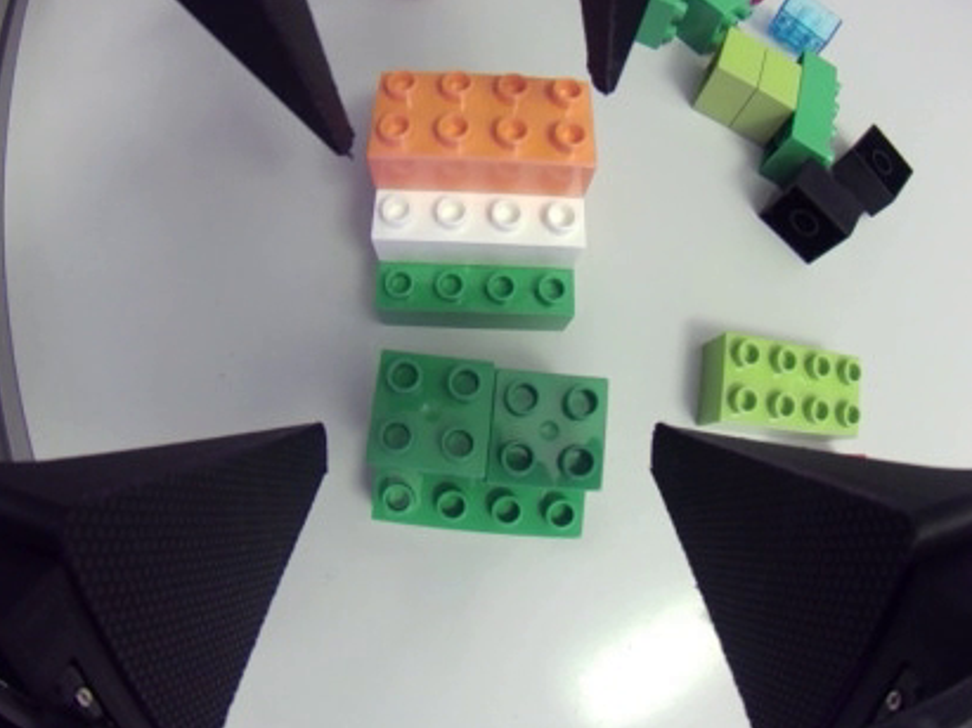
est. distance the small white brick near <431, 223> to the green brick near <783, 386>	13.0 cm
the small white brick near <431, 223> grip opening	2.1 cm
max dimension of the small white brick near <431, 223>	6.2 cm
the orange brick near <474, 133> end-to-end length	5.9 cm
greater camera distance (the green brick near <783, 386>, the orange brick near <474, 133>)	The green brick
